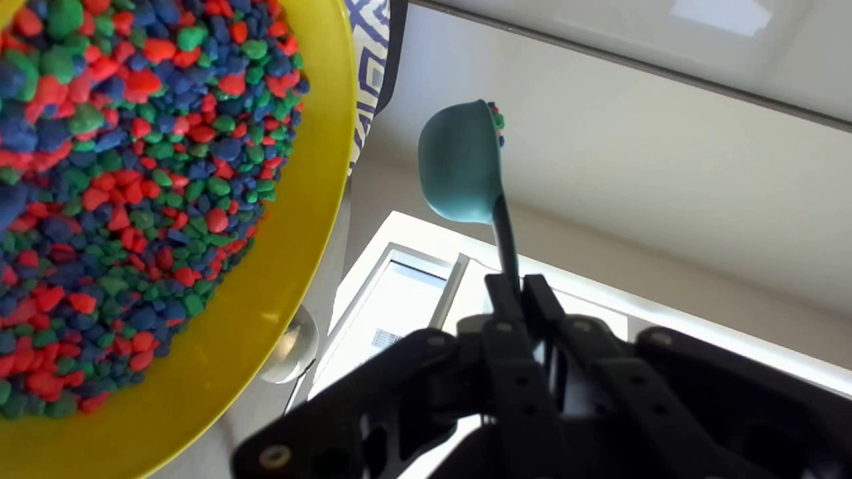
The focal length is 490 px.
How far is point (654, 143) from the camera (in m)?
1.503
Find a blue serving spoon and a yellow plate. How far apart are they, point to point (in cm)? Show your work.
Blue serving spoon: at (459, 163), depth ≈ 18.8 cm
Yellow plate: at (325, 192), depth ≈ 24.8 cm
Gap across the image ≈ 6.4 cm
Depth gap = 24.8 - 18.8 = 6.0 cm
Total distance = sqrt(gap across the image^2 + depth gap^2) = sqrt(6.4^2 + 6.0^2) = 8.8 cm
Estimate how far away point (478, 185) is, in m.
0.185
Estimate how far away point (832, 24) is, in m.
1.234
